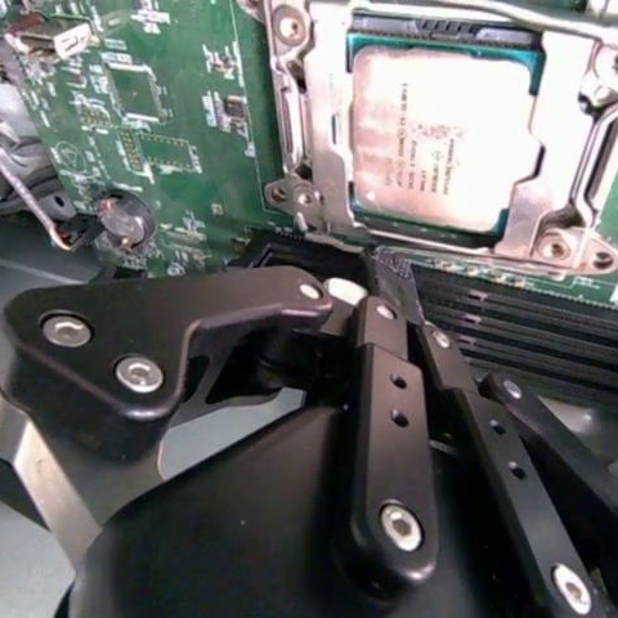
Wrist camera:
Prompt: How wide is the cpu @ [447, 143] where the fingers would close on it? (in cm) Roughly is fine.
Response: 4 cm

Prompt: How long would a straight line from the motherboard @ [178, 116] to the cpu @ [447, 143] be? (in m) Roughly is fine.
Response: 0.08 m

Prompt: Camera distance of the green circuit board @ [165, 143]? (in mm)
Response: 163 mm

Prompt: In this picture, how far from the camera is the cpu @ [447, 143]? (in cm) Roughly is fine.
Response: 12 cm

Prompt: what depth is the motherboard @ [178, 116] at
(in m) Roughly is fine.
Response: 0.15 m

